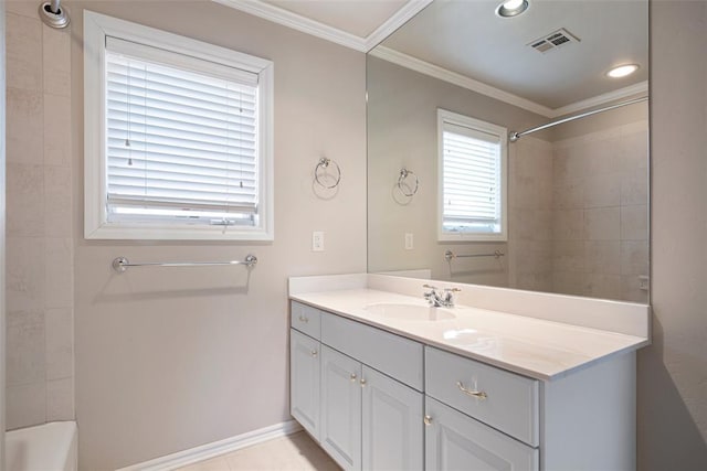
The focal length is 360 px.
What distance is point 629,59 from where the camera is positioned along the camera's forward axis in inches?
49.3

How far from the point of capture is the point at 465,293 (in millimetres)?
1773

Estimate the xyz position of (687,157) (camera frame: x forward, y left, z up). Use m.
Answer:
(1.13, -1.06, 0.25)

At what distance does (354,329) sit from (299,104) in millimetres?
1378

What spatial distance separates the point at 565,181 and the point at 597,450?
3.05 feet

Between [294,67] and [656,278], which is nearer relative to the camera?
[656,278]

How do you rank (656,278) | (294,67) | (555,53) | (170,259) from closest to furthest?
(656,278)
(555,53)
(170,259)
(294,67)

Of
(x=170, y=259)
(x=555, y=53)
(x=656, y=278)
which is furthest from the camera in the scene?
(x=170, y=259)

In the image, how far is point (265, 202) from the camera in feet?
6.63

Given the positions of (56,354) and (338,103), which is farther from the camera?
(338,103)

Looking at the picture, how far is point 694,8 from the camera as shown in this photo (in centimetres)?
112

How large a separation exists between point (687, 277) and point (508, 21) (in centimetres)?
126

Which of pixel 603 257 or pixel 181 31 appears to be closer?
pixel 603 257

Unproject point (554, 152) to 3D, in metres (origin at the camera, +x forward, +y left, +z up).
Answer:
(1.46, -0.82, 0.34)

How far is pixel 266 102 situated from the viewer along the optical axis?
2.03 m

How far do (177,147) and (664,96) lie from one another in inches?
79.2

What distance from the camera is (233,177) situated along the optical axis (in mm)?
1956

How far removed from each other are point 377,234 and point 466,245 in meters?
0.68

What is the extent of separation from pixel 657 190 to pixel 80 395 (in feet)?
7.96

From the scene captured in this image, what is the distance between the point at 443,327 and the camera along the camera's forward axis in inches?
52.7

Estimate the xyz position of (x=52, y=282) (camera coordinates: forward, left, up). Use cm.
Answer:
(153, 129, -20)

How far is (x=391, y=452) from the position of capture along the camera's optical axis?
133 cm

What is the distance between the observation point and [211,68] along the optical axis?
1872 mm
